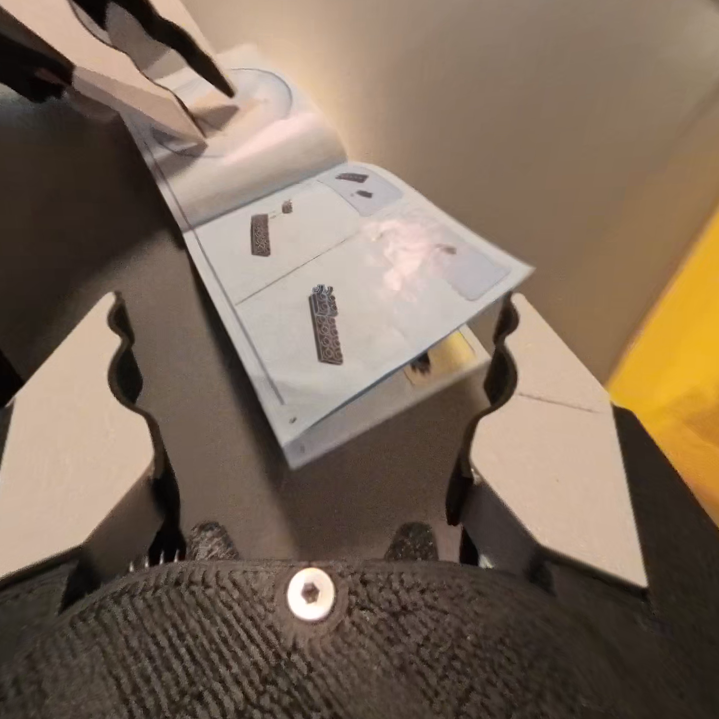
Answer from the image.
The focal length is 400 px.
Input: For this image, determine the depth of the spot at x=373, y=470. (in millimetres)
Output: approximately 178 millimeters
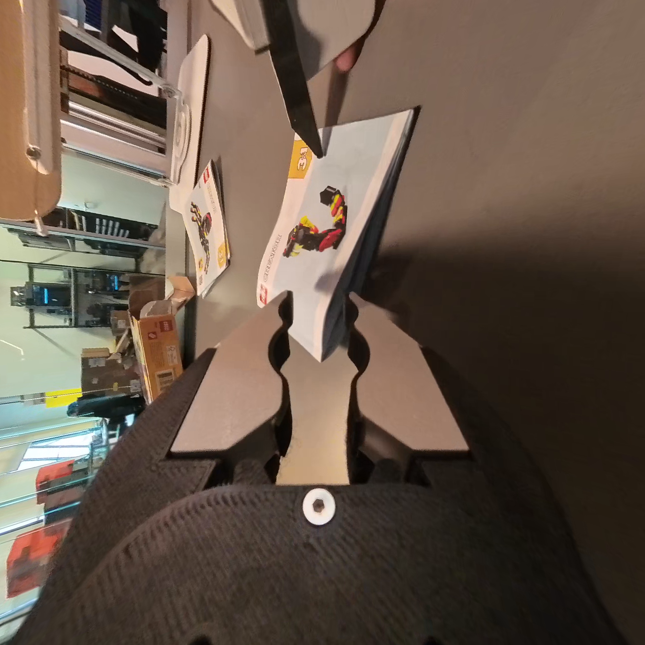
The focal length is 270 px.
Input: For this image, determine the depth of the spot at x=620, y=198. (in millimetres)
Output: approximately 78 millimeters
